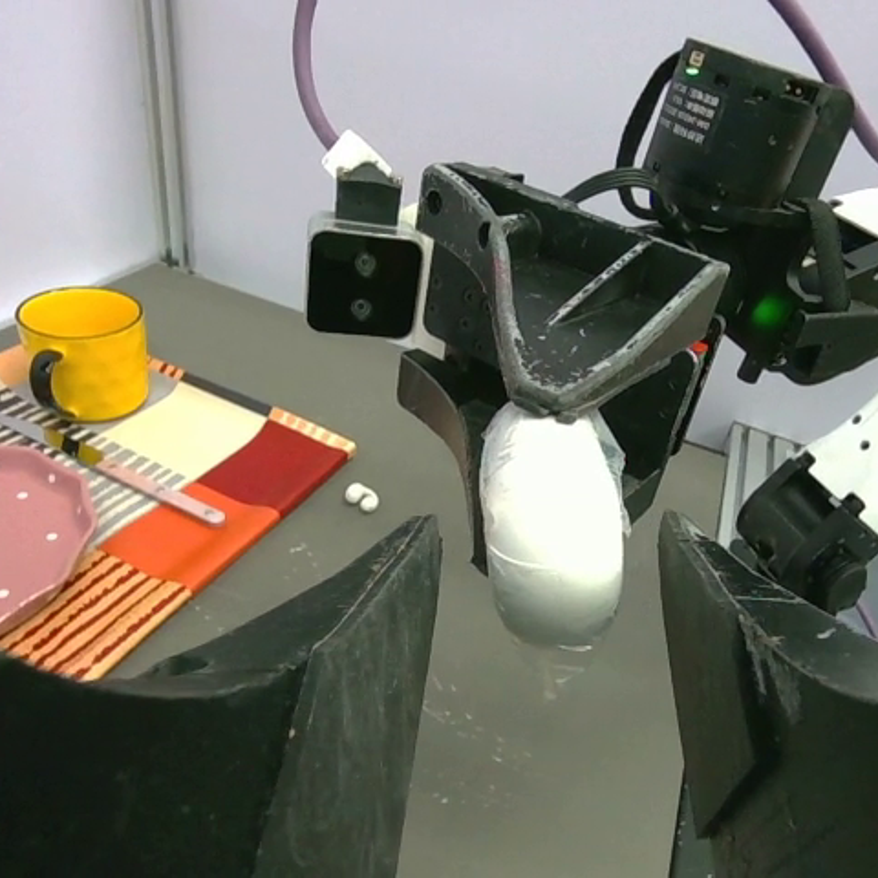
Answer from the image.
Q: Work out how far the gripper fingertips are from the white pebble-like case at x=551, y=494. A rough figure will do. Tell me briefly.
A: Right now, the white pebble-like case at x=551, y=494 is 3 centimeters from the gripper tips.
